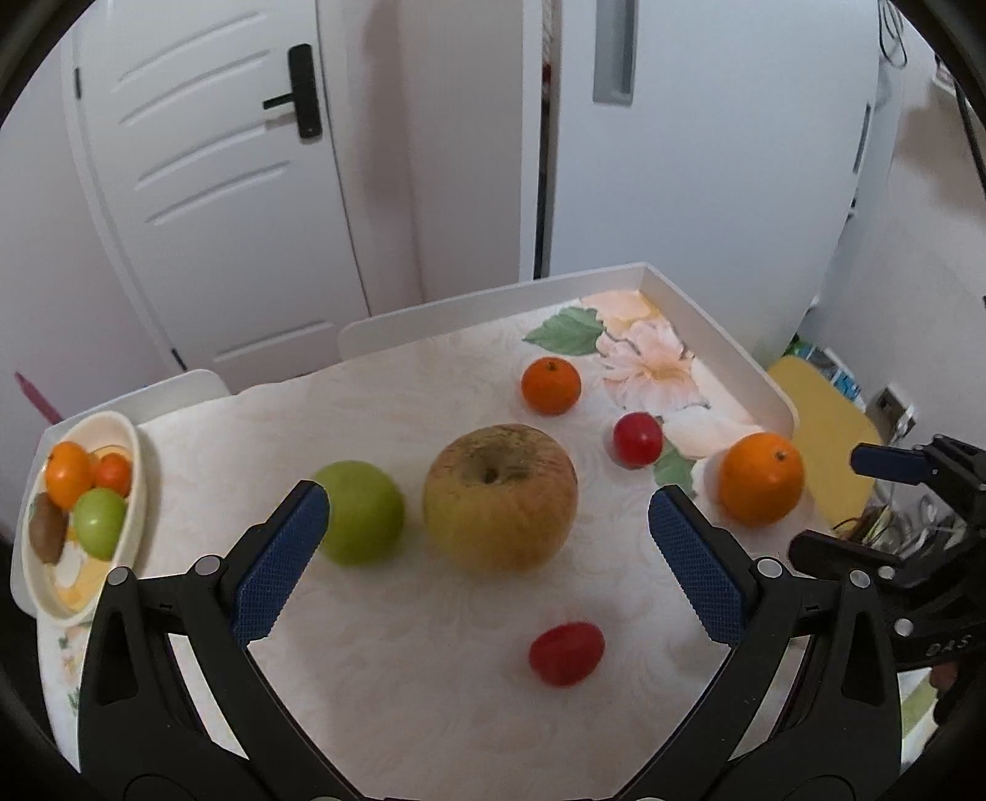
Input: In this picture, how far from the camera is the big apple, in inches?
Output: 5.6 in
Input: Give me the width of the big apple, please. Give it in inches.
Output: 2.6 in
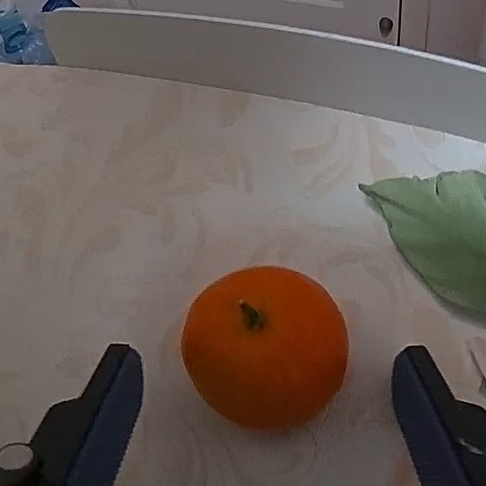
Input: In this picture, how far from the camera is the small orange, in inches?
Output: 4.1 in
Input: Give me the width of the small orange, please. Give it in inches.
Output: 1.5 in
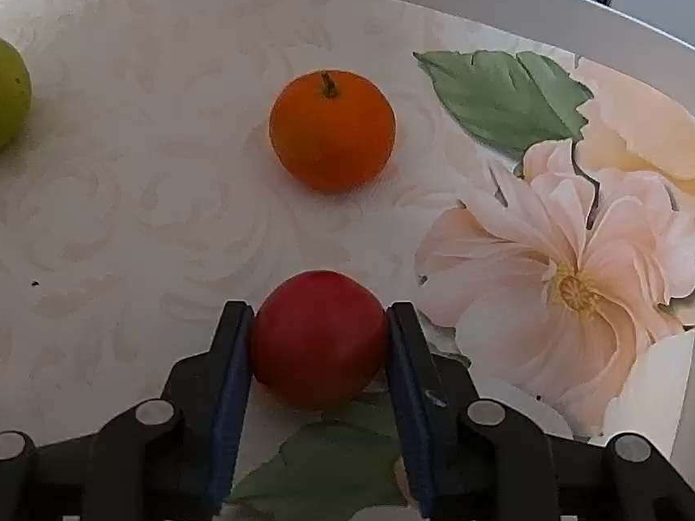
Input: In this picture, how far from the camera is the round red fruit, in inches?
Output: 4.0 in
Input: Give me the width of the round red fruit, please. Give it in inches.
Output: 1.3 in
